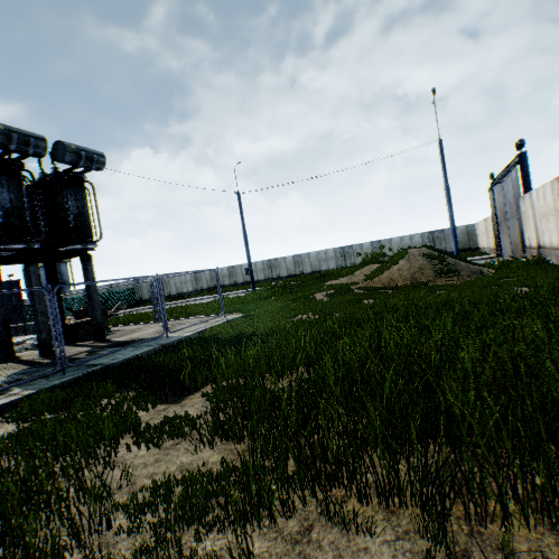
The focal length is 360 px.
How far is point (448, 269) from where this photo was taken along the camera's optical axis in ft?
55.8

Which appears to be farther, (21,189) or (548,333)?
(21,189)

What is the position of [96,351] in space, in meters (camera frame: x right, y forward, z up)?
(-6.00, 11.55, -2.37)

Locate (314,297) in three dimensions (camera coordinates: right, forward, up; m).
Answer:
(1.47, 15.51, -0.79)

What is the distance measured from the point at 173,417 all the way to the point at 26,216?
10.0 metres

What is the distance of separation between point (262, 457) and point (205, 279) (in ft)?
171

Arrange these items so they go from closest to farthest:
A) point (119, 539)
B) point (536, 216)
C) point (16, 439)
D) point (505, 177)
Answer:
1. point (119, 539)
2. point (16, 439)
3. point (536, 216)
4. point (505, 177)

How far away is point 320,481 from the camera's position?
3.05m

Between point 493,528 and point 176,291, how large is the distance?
47.9 metres

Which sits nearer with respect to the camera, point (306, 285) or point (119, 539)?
point (119, 539)

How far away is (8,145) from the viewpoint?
10848 millimetres

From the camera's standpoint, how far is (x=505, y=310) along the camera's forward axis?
730cm

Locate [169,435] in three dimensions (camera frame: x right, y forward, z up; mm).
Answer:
(-1373, 4415, -1946)

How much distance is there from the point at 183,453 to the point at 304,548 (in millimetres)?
2042

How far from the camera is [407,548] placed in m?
2.31

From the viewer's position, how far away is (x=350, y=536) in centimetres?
247

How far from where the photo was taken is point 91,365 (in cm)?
917

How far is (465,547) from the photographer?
2.26m

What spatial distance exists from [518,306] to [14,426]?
9661mm

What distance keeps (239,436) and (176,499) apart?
978mm

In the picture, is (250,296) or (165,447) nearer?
(165,447)

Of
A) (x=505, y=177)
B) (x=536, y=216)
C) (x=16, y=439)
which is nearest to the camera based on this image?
(x=16, y=439)

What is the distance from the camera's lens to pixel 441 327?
20.1ft
